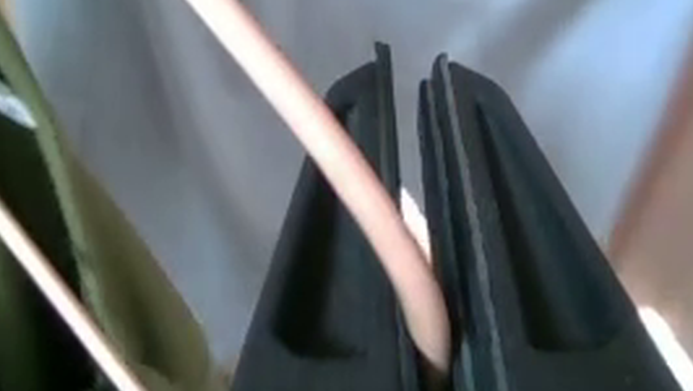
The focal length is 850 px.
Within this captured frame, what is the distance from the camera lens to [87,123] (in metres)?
0.587

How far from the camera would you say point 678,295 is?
1.094 m

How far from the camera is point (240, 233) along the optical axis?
29.02 inches

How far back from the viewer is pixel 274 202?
0.693m

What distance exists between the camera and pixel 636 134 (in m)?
0.667

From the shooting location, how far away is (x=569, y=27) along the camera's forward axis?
0.596m

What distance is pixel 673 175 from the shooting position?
92.7 cm

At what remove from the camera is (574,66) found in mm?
623

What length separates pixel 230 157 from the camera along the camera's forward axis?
655mm
